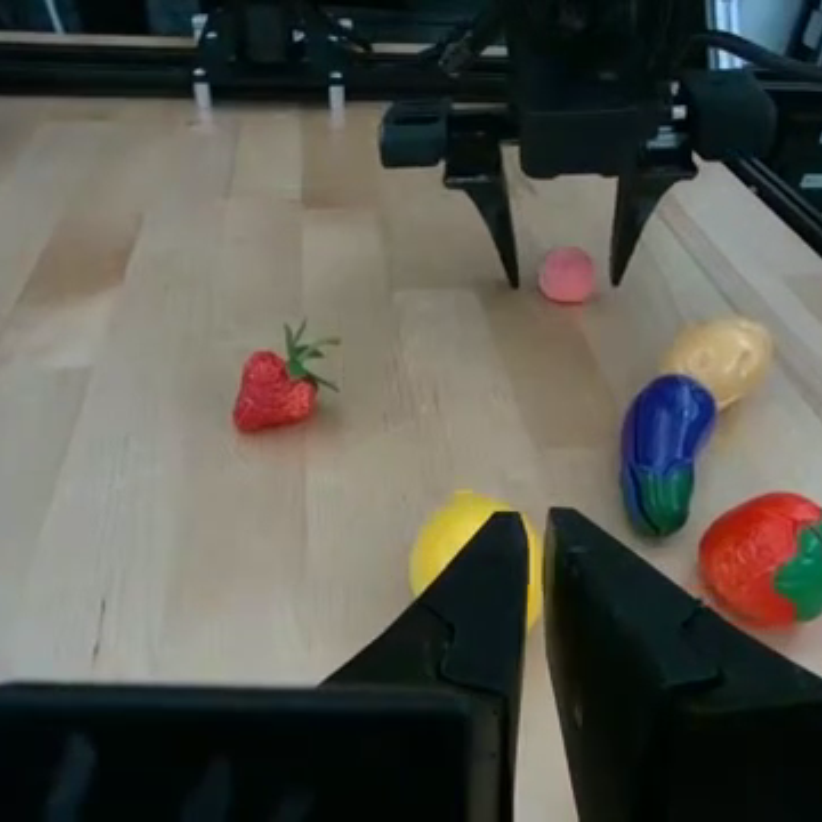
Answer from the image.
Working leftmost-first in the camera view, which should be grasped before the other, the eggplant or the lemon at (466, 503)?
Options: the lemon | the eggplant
the lemon

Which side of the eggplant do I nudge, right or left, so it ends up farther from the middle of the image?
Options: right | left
left

